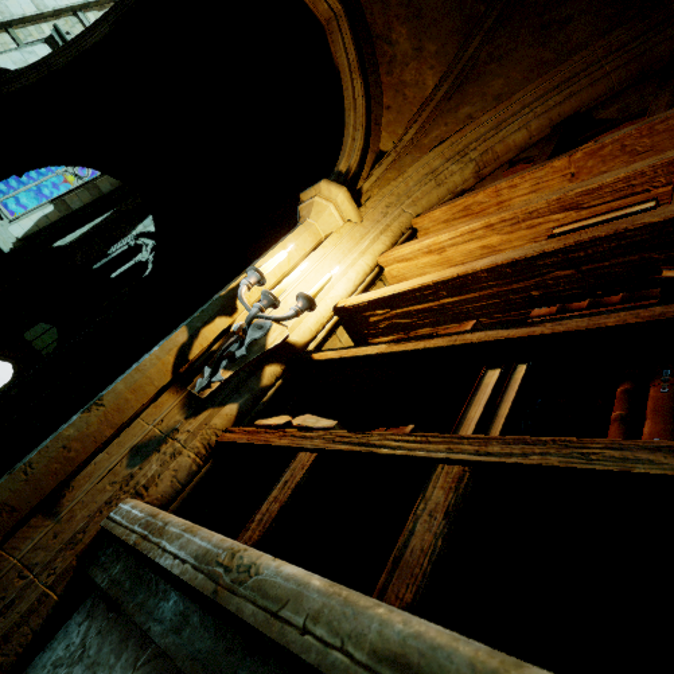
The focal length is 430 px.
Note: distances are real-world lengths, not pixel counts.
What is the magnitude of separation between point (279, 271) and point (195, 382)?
1021mm

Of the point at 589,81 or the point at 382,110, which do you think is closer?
the point at 589,81

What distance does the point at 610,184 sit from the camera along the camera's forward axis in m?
2.01

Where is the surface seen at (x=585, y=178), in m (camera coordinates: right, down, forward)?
(1.45, -0.92, 2.58)

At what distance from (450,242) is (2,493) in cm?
257

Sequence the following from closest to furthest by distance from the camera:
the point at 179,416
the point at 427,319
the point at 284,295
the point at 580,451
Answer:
the point at 580,451, the point at 179,416, the point at 427,319, the point at 284,295

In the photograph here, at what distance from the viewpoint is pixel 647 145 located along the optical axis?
2343 millimetres

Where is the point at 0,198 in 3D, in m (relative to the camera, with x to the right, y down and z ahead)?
(-14.12, -5.76, 18.33)

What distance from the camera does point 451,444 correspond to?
3.83ft

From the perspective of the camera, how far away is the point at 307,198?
3329 mm

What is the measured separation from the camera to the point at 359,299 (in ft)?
8.36

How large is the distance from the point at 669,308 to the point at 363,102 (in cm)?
332

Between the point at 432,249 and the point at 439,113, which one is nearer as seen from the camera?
the point at 432,249

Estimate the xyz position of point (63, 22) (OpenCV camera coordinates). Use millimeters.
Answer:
(-12755, -14620, 20910)

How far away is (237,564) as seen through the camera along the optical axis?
1.05m

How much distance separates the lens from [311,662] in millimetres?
737

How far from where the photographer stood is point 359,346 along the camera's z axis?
2.01 meters

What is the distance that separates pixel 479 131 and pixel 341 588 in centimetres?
377

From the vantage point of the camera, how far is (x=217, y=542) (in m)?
1.18

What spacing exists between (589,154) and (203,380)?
245 cm

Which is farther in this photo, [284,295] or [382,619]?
[284,295]

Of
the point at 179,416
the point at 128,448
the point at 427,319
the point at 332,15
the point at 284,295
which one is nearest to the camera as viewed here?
the point at 128,448

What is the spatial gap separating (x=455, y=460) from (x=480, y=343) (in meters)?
0.52
